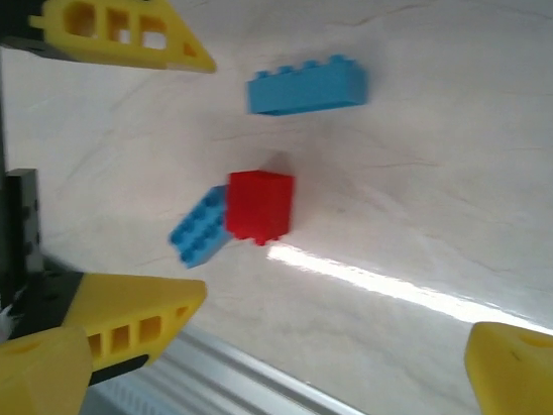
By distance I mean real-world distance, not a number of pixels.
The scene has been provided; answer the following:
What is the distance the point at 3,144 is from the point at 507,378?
0.17m

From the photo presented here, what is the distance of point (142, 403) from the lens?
0.39m

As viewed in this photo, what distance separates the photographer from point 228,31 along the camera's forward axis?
0.895ft

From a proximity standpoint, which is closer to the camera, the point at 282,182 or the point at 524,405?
the point at 524,405

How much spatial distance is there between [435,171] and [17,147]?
1.548 feet

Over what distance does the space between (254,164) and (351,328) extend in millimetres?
126

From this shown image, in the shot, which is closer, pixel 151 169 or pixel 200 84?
pixel 200 84

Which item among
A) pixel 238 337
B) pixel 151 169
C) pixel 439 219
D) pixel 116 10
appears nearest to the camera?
pixel 116 10

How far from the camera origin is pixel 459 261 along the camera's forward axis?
8.35 inches

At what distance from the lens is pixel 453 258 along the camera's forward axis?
0.701 feet

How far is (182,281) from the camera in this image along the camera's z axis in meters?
0.19

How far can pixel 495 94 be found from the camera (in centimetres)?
19.2

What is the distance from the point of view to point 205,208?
28.0 cm

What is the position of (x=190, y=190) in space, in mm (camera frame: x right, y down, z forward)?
(-69, -14, 314)

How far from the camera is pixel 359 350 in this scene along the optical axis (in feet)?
0.83

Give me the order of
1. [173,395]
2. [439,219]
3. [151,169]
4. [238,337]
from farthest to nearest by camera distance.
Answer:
[173,395] > [151,169] > [238,337] > [439,219]

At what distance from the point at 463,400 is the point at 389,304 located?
0.06 m

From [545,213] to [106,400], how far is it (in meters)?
0.43

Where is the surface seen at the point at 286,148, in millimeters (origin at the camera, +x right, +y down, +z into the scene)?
(6, -39, 261)

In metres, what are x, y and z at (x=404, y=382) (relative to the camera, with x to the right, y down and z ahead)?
(0.076, 0.104, 0.239)

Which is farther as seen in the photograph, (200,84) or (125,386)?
(125,386)

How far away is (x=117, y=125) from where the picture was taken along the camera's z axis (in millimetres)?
354
